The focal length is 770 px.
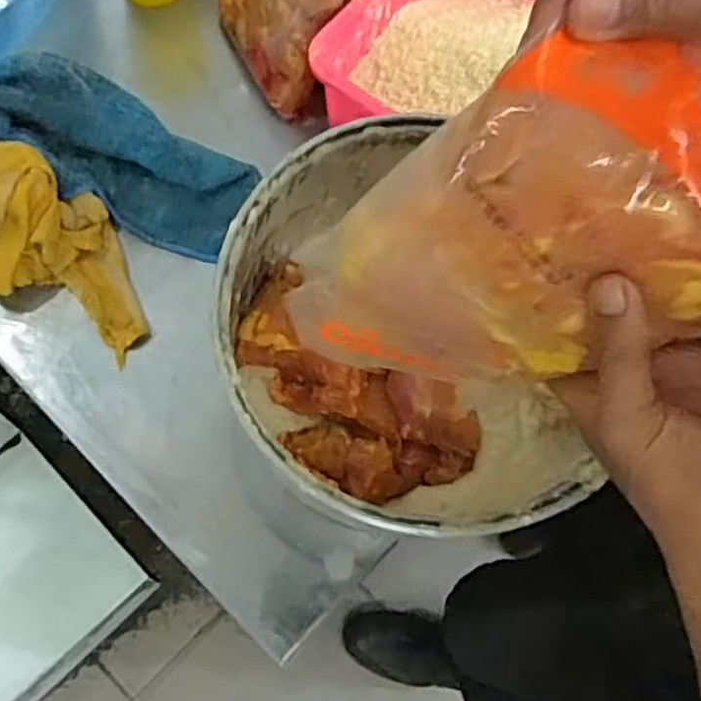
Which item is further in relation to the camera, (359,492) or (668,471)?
(359,492)

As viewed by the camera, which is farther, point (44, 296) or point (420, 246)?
point (44, 296)

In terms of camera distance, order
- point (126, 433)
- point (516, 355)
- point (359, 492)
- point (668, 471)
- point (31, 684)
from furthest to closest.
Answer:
point (31, 684), point (126, 433), point (359, 492), point (516, 355), point (668, 471)

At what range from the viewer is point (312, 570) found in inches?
20.56

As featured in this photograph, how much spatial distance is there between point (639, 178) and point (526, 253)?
0.046 meters

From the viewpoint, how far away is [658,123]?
10.73 inches

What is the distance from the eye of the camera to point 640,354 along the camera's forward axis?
29.6cm

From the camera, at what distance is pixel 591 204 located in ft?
0.917

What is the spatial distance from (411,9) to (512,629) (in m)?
0.506

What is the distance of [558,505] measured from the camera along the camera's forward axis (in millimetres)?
398

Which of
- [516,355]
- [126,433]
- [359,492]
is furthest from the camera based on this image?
[126,433]

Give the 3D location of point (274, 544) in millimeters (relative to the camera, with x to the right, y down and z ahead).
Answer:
(-53, 135, 528)

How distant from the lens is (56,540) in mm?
1170

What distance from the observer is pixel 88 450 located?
0.528 meters

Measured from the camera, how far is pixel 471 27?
1.950ft

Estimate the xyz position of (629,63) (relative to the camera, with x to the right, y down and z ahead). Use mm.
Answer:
(95, -98, 273)

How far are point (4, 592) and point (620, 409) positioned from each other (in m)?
1.097

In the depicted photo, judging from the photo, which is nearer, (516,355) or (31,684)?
(516,355)

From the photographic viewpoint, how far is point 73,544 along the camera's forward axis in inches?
46.16

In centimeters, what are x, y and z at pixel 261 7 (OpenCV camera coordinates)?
(-6.8, -26.1, 58.7)

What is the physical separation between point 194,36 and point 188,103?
3.13 inches

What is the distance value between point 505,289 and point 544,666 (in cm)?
45.0

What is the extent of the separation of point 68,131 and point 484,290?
393 mm
